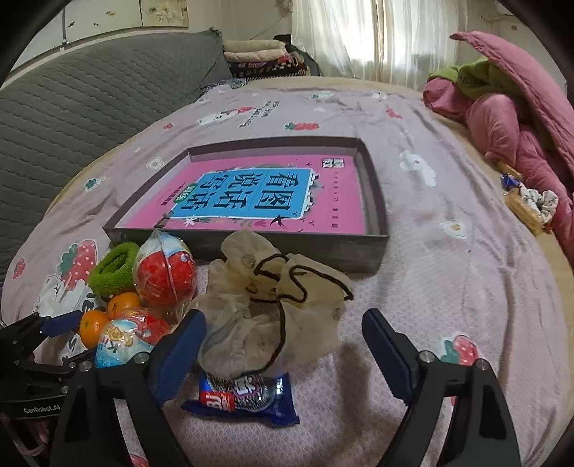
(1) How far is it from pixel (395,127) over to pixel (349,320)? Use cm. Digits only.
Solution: 47.1
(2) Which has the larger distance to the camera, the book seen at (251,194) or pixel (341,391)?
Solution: book seen at (251,194)
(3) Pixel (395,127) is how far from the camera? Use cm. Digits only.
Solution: 40.3
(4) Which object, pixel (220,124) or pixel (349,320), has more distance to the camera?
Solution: pixel (220,124)
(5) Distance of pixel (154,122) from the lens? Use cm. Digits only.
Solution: 79.3
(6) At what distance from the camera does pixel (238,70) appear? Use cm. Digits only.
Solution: 139.3
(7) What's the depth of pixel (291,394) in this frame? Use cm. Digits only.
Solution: 10.8
